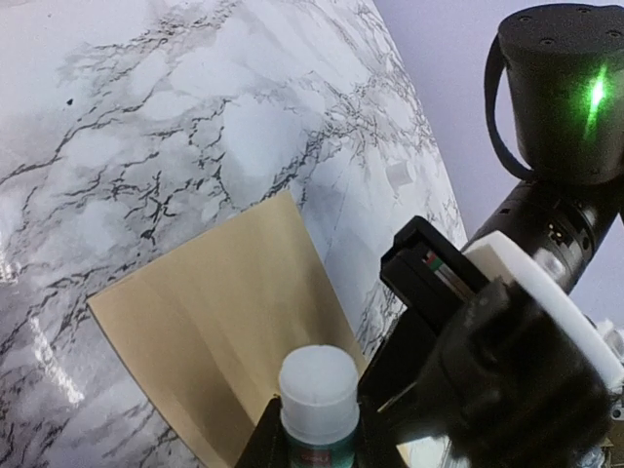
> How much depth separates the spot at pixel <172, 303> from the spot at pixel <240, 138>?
Along the optical axis, the spot at pixel <240, 138> is offset behind the spot at pixel <172, 303> by 1.7 inches.
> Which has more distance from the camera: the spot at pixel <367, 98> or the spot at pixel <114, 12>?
Of the spot at pixel <114, 12> and the spot at pixel <367, 98>, the one farther from the camera is the spot at pixel <367, 98>.
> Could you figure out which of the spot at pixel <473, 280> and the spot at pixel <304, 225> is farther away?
Given the spot at pixel <473, 280> and the spot at pixel <304, 225>, the farther one from the lens is the spot at pixel <304, 225>.
